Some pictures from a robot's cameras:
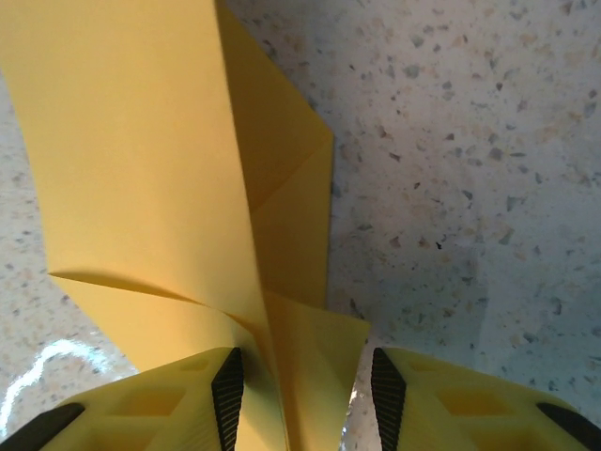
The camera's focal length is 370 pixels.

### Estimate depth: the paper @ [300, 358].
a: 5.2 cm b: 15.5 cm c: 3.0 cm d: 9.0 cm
d

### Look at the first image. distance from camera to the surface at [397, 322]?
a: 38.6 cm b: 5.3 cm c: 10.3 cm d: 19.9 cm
c

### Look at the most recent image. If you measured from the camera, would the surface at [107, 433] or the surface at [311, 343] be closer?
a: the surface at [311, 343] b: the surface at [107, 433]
b

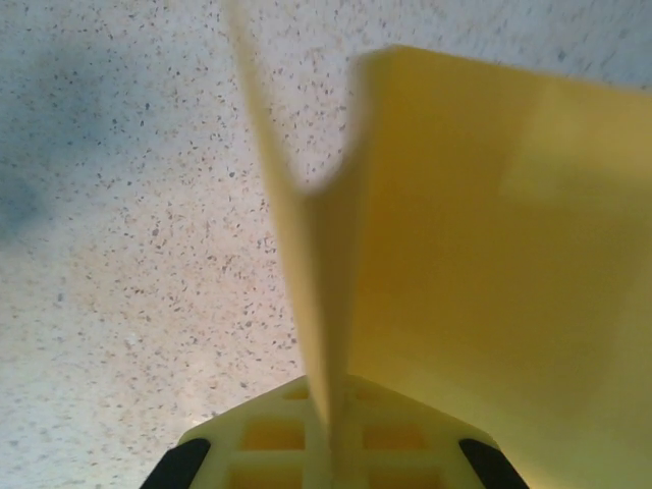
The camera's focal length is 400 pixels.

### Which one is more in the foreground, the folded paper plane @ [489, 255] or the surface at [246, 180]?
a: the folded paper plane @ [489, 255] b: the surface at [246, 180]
a

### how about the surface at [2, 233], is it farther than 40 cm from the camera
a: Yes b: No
b

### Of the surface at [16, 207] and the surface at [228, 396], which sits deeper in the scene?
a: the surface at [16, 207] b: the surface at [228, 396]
a

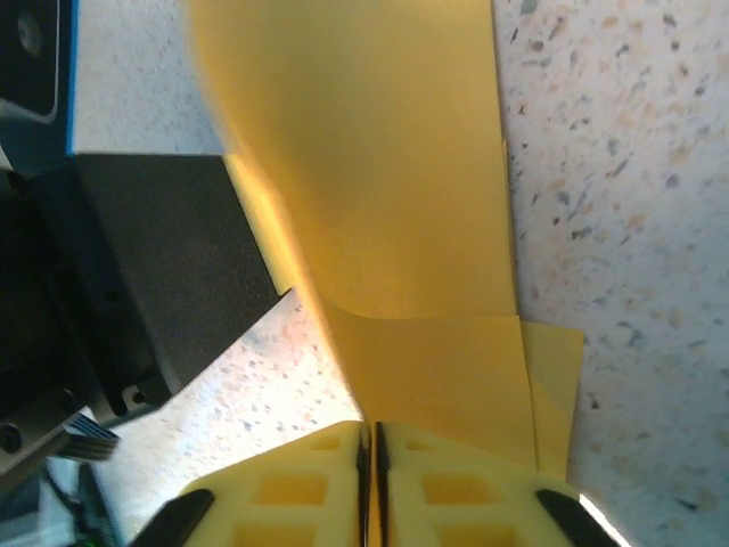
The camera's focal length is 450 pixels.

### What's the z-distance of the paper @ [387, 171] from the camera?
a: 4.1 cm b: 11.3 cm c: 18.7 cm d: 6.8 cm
b

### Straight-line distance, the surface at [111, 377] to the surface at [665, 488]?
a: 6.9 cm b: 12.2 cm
b

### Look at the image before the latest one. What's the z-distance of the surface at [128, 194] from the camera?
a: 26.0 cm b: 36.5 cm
a

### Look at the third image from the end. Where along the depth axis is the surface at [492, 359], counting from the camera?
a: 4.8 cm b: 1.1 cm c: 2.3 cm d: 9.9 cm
d

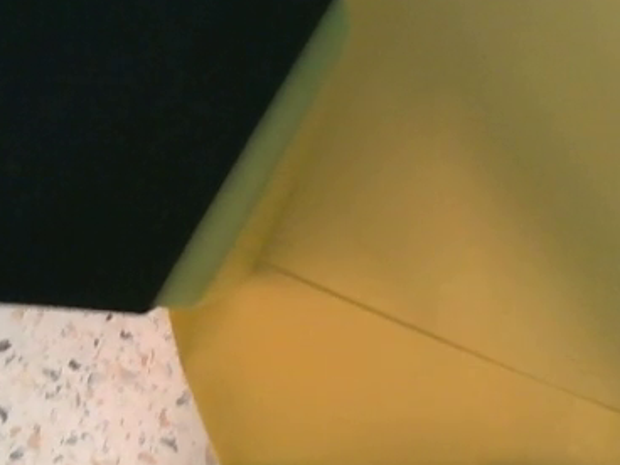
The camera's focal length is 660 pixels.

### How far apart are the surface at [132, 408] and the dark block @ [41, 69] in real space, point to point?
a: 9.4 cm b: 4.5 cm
a

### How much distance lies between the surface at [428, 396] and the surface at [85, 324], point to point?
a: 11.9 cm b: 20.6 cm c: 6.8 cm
c

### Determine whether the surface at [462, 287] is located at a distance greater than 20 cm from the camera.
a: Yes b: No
b

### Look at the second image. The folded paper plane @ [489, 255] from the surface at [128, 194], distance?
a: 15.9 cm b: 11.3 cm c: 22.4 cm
c

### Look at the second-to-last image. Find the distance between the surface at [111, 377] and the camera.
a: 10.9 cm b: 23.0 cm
a

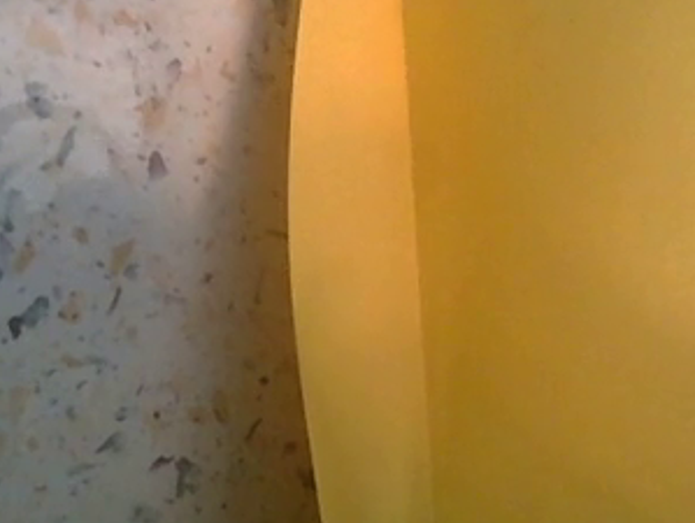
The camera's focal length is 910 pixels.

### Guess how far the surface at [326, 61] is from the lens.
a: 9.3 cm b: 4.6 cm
a

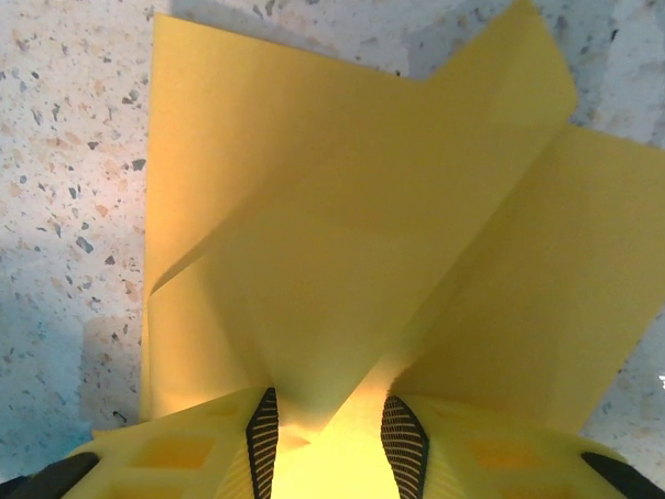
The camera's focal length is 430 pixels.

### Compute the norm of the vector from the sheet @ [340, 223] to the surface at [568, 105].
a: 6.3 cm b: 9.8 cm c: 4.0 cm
c

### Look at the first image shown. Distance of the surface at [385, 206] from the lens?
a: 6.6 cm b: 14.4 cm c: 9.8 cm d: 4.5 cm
c

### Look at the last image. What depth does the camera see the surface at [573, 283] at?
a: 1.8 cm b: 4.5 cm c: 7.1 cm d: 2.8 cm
c

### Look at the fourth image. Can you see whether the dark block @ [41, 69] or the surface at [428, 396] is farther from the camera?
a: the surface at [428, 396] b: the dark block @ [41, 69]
a

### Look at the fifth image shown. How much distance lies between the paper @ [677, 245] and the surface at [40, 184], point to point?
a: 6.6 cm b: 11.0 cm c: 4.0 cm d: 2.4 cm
a

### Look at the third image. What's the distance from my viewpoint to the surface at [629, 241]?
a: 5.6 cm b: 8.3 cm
b

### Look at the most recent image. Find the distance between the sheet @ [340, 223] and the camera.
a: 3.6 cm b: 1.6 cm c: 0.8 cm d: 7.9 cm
d

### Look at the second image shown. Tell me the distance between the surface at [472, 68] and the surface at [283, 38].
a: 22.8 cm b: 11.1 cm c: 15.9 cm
b

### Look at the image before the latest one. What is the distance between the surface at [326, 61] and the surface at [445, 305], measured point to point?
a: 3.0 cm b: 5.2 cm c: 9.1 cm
a

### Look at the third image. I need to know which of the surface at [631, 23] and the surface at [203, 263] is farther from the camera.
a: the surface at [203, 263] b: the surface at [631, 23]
a

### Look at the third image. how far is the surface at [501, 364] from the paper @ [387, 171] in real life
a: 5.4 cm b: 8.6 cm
a

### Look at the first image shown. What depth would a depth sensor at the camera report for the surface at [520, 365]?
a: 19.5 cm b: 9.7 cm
b

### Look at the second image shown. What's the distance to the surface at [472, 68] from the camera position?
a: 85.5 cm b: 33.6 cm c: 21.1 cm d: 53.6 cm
c

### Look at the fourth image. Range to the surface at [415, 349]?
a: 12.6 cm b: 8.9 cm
a

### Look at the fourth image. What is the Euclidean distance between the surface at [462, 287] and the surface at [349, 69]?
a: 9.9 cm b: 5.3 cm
b

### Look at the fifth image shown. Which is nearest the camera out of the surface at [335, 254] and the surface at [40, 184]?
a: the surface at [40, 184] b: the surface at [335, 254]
a

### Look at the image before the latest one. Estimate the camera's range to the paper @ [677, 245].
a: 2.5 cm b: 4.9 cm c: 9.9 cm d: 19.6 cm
c

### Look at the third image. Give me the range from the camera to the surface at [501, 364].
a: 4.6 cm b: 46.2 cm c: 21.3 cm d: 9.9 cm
d

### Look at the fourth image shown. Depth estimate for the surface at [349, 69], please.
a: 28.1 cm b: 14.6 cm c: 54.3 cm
b

